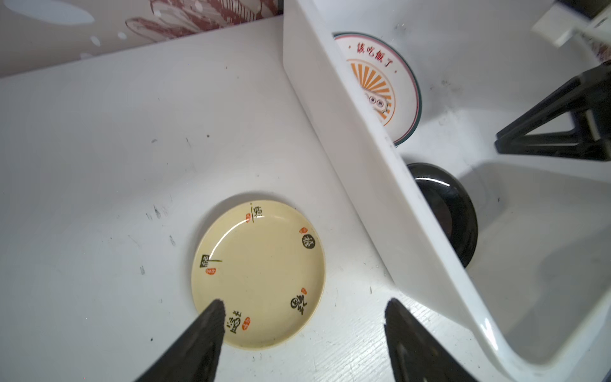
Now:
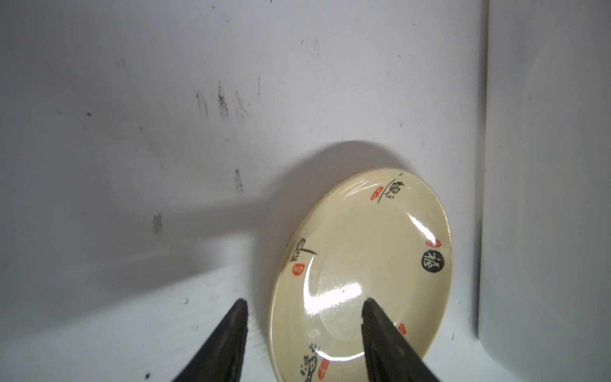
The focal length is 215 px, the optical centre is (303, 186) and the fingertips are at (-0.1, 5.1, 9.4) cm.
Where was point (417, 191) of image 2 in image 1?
[273, 206]
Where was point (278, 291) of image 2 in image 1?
[197, 285]
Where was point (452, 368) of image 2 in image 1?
[382, 315]
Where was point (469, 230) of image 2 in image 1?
[347, 211]
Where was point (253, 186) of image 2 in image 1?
[179, 240]
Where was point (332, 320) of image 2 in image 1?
[245, 294]
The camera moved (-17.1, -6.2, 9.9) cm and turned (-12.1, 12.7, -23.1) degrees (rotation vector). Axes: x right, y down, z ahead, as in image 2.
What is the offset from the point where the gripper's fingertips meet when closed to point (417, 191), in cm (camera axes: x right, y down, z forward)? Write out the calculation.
In image 1: (273, 206)
Lens distortion: small
Corrected for the turn = (273, 206) rotated by (12.1, -12.7, 23.1) degrees = (226, 137)
Disparity in x = 226 − 417 = -191 px
Pixels from centre = 226 − 303 = -77 px
Depth = (focal length × move right − pixels from centre × move ahead) ÷ disparity = (215 × (-17.1) − (-77) × 9.9) ÷ (-191) = (-3676.5 − (-762.3)) ÷ (-191) = -2914.2 ÷ (-191) = 15.3 cm
Right of the camera = (x − centre x) × depth ÷ focal length = (417 − 303) × 15.3 ÷ 215 = 8.1 cm
Down from the camera = (y − centre y) × depth ÷ focal length = (191 − 186) × 15.3 ÷ 215 = 0.4 cm
Offset = (right, down, depth) − fingertips = (8.1, 0.4, 15.3) − (-0.1, 5.1, 9.4) = (8.2, -4.7, 5.9) cm
If I closed now, would that point be between the fingertips? no
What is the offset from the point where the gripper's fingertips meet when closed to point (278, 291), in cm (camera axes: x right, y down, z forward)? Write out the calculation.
In image 1: (197, 285)
Lens distortion: small
Corrected for the turn = (197, 285) rotated by (12.1, -12.7, 23.1) degrees = (112, 183)
Disparity in x = 112 − 278 = -166 px
Pixels from centre = 112 − 303 = -191 px
Depth = (focal length × move right − pixels from centre × move ahead) ÷ disparity = (215 × (-17.1) − (-191) × 9.9) ÷ (-166) = (-3676.5 − (-1890.9)) ÷ (-166) = -1785.6 ÷ (-166) = 10.8 cm
Right of the camera ≈ -1.3 cm
Down from the camera ≈ 4.9 cm
Offset = (right, down, depth) − fingertips = (-1.3, 4.9, 10.8) − (-0.1, 5.1, 9.4) = (-1.2, -0.2, 1.4) cm
If I closed now, would that point be between the fingertips? maybe
